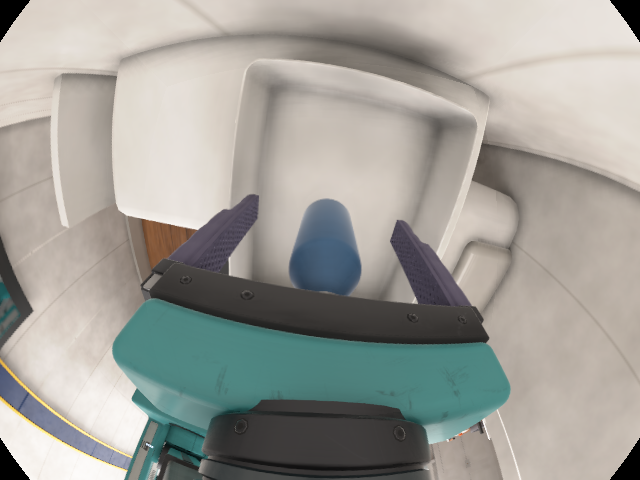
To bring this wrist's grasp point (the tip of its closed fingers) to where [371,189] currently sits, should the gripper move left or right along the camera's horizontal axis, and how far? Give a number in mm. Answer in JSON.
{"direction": "right", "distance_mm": 57}

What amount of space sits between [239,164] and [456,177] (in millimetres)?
215

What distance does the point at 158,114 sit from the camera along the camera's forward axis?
0.23 m

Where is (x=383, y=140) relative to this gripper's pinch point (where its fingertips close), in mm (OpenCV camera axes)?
(68, -97, 34)

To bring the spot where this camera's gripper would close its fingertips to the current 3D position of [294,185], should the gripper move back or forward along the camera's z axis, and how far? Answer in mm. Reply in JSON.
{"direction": "forward", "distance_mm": 63}

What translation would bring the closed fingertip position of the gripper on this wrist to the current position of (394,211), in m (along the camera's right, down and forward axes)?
(0.090, -0.017, 0.073)

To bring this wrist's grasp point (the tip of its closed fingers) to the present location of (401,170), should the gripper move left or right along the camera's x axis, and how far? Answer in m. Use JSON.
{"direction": "right", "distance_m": 0.093}

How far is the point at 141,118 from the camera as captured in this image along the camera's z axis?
0.23 metres

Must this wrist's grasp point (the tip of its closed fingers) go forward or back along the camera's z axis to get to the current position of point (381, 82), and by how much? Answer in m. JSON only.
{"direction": "back", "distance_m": 0.049}

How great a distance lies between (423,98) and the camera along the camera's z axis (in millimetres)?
167

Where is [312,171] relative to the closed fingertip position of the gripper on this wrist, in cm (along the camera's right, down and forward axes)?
(-1.5, -6.2, 5.5)

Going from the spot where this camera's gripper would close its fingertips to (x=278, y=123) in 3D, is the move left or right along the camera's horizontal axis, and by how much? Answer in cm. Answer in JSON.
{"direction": "left", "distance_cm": 5.5}

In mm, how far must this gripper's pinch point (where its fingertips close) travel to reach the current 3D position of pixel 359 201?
86

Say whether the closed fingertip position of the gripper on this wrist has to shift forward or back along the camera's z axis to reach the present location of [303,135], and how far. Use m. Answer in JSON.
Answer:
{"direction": "forward", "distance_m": 0.036}

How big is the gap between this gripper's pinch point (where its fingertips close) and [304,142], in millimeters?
105

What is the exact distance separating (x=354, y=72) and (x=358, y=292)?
0.955 feet

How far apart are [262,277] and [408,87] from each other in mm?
307

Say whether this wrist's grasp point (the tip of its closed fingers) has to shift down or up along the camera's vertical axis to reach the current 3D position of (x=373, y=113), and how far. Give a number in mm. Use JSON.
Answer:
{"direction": "up", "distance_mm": 126}

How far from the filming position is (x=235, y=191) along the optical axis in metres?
0.21

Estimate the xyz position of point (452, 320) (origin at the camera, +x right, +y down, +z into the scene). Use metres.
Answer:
(0.052, 0.031, 0.074)
